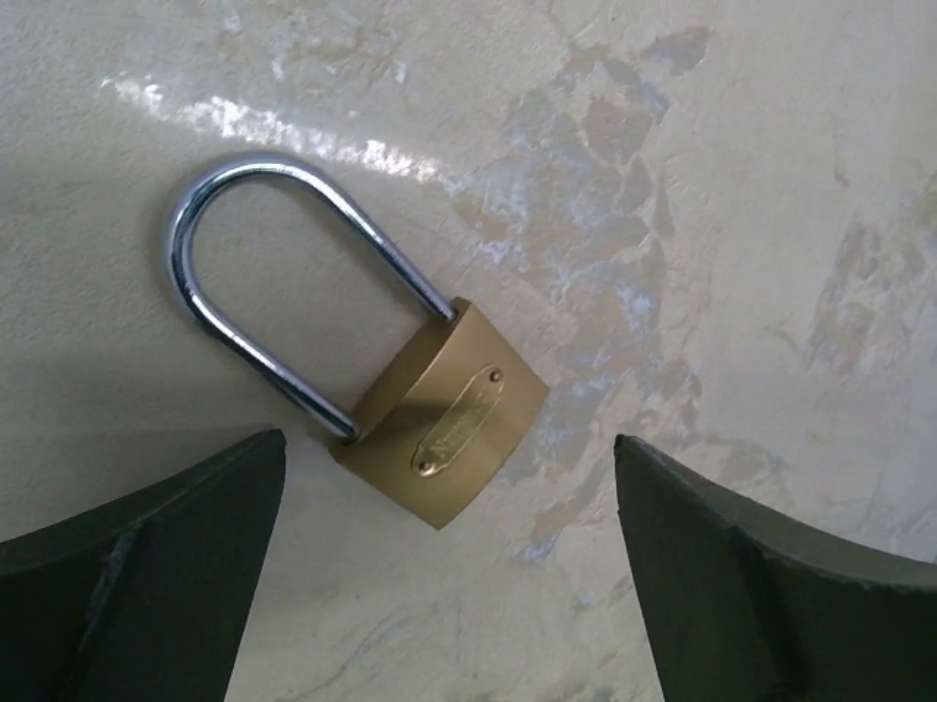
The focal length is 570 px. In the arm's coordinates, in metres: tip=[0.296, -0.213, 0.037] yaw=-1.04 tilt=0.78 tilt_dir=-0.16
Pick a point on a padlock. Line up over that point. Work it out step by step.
Padlock: pixel (441, 420)
Where the gripper would land: (425, 434)
Error right in the picture: about 0.005 m
Error up in the picture: about 0.003 m
Picture right, in the arm's axes = (cos(yaw), sin(yaw)) = (cos(-1.04), sin(-1.04)) = (0.506, -0.862)
Picture up, in the arm's axes = (-sin(yaw), cos(yaw)) = (0.862, 0.506)
Move = error right * picture right + error up * picture up = 0.005 * (0.506, -0.862) + 0.003 * (0.862, 0.506) = (0.005, -0.003) m
Target = tip + move = (0.296, -0.213) + (0.005, -0.003) = (0.301, -0.216) m
Length of the move = sqrt(0.005^2 + (-0.003)^2) = 0.006 m
Lined up before the move (within 0.02 m)? 0.006 < 0.02, so yes
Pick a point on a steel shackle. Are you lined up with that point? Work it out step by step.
Steel shackle: pixel (249, 167)
Where the gripper would land: (425, 434)
Error right in the picture: about -0.038 m
Error up in the picture: about 0.069 m
Picture right, in the arm's axes = (cos(yaw), sin(yaw)) = (cos(-1.04), sin(-1.04)) = (0.506, -0.862)
Picture up, in the arm's axes = (-sin(yaw), cos(yaw)) = (0.862, 0.506)
Move = error right * picture right + error up * picture up = -0.038 * (0.506, -0.862) + 0.069 * (0.862, 0.506) = (0.040, 0.068) m
Target = tip + move = (0.296, -0.213) + (0.040, 0.068) = (0.336, -0.145) m
Length of the move = sqrt(0.040^2 + 0.068^2) = 0.079 m
Lined up (within 0.02 m)? 0.079 >= 0.02, so no
